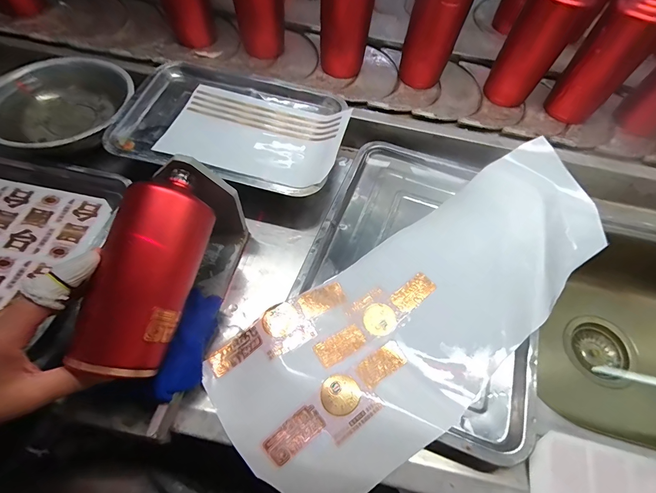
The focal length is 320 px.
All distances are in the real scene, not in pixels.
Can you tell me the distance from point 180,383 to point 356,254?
0.253 metres

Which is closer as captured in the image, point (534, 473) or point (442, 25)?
point (534, 473)

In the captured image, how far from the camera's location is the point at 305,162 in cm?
44.1

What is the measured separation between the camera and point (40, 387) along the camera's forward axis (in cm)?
25.9

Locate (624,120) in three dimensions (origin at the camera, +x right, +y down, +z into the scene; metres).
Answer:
(0.524, -0.222, 0.569)

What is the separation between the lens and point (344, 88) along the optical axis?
57.8 cm

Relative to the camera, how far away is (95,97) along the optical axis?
1.687 ft

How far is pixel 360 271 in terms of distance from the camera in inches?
16.82

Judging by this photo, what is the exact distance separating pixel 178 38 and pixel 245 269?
540mm

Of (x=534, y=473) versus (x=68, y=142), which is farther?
(x=68, y=142)

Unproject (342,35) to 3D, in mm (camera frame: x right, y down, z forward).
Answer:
(24, -352, 540)

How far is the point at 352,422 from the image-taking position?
31.9cm

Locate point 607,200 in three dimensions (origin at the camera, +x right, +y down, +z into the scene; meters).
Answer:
(0.484, -0.079, 0.557)

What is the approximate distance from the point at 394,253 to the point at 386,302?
0.072 meters

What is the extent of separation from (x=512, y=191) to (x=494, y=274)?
0.476 ft

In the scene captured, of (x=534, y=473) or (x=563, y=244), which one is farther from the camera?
(x=563, y=244)

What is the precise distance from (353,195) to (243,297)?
0.216 metres

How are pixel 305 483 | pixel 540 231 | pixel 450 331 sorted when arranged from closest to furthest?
1. pixel 305 483
2. pixel 450 331
3. pixel 540 231

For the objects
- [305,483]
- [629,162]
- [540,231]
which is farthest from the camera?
[629,162]

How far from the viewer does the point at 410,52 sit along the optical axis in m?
0.560

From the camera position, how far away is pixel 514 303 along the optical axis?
0.398 m

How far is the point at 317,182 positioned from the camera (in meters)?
0.409

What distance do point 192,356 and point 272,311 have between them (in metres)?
0.094
